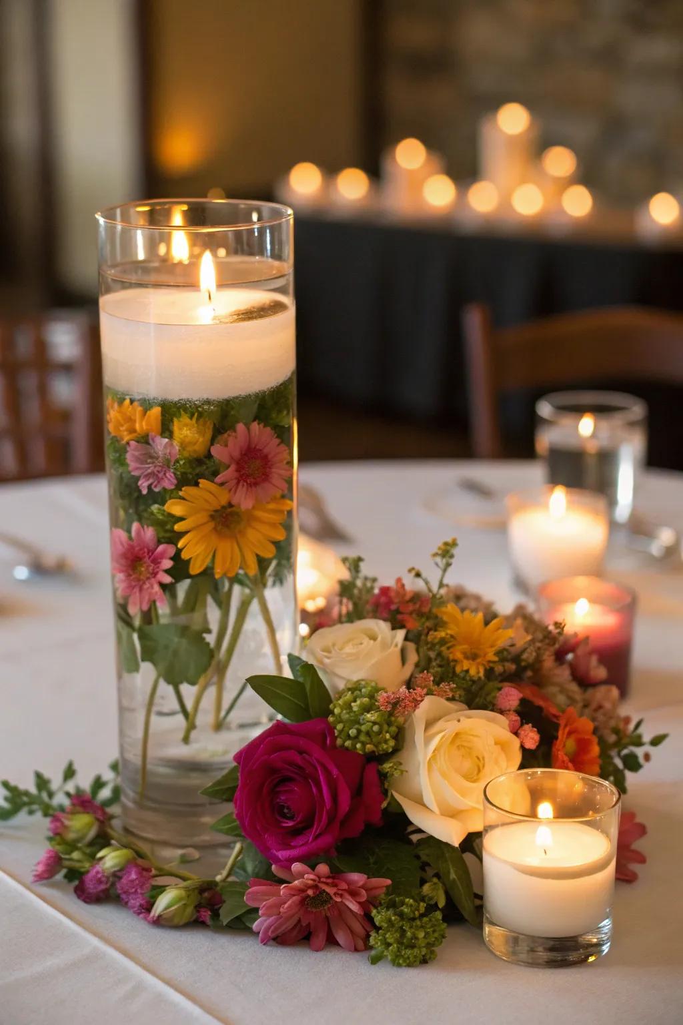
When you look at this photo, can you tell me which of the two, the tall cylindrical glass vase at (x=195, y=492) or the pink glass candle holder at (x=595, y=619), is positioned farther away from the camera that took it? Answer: the pink glass candle holder
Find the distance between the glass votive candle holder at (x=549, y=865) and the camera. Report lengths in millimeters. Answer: 935 mm
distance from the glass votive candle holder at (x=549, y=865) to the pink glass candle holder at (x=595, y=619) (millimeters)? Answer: 345 mm
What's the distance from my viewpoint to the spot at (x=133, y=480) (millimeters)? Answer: 1015 mm
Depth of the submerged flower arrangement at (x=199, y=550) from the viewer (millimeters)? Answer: 1003 mm
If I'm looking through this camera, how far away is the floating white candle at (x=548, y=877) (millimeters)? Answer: 932 mm
